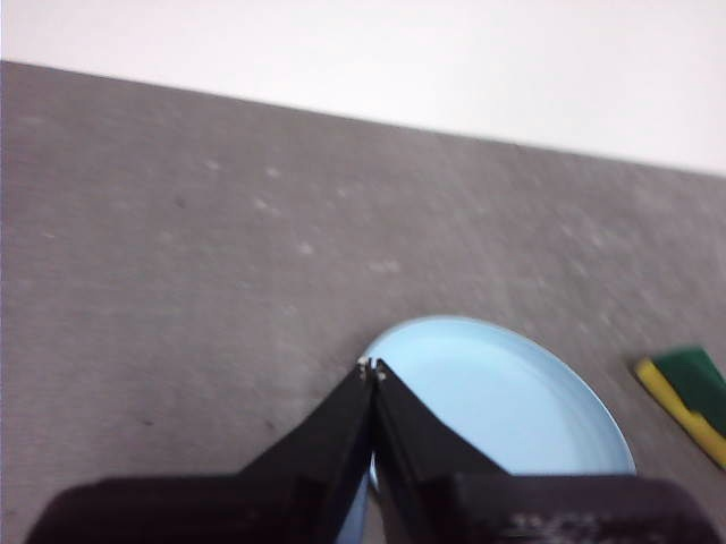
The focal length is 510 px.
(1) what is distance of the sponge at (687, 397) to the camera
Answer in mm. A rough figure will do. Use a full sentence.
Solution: The range from the camera to the sponge at (687, 397) is 432 millimetres.
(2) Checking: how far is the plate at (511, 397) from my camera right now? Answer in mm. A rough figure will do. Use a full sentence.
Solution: Along the camera's viewing axis, the plate at (511, 397) is 401 millimetres out.
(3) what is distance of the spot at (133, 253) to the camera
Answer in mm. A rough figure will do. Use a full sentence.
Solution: The spot at (133, 253) sits 423 millimetres from the camera.
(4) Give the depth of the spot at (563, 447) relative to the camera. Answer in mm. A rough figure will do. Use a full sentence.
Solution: From the lens, the spot at (563, 447) is about 377 millimetres away.
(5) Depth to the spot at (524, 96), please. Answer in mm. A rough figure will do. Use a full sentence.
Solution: In camera coordinates, the spot at (524, 96) has a depth of 809 millimetres.
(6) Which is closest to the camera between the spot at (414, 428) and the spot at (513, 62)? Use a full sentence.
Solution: Comparing the spot at (414, 428) with the spot at (513, 62), the nearer to the camera is the spot at (414, 428).
